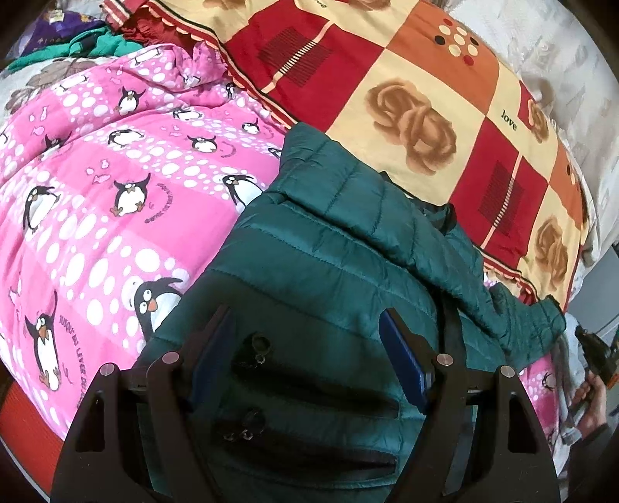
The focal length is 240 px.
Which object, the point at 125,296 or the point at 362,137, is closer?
the point at 125,296

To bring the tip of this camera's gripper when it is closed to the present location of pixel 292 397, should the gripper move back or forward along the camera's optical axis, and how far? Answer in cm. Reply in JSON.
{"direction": "back", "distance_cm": 1.9}

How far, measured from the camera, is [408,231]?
0.24m

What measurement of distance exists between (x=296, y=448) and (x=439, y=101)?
565 mm

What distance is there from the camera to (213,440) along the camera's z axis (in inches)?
3.14

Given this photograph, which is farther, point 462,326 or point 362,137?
point 362,137

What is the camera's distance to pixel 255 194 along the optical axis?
229mm

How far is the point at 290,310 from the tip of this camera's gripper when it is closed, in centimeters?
1.6

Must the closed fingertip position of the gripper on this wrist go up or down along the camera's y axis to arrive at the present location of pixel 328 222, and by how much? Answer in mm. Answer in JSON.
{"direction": "up", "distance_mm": 63}

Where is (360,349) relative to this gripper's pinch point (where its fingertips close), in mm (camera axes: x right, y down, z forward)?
(36, 30, 18)

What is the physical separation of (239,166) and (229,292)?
0.17 metres

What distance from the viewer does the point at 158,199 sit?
0.17 m

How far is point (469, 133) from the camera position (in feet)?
1.21

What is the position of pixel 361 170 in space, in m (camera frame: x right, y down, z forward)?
(0.069, -0.107, 0.287)

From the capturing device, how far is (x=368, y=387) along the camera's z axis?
0.13m

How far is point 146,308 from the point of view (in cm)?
11.8

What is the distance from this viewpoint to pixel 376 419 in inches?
4.67

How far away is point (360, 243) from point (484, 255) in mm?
411

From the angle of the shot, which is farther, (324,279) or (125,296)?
(324,279)

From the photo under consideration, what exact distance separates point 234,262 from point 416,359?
11.5 cm

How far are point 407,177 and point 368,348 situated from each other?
0.36 meters

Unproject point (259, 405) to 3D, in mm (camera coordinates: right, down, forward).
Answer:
(-24, 76, 101)

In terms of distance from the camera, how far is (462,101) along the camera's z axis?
1.151 ft

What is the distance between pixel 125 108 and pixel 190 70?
0.13 meters

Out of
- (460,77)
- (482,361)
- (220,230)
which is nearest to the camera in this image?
(220,230)

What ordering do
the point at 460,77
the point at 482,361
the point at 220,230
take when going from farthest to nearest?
the point at 460,77
the point at 482,361
the point at 220,230

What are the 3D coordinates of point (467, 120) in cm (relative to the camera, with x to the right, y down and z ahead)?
(34.1, -28.2, 36.1)
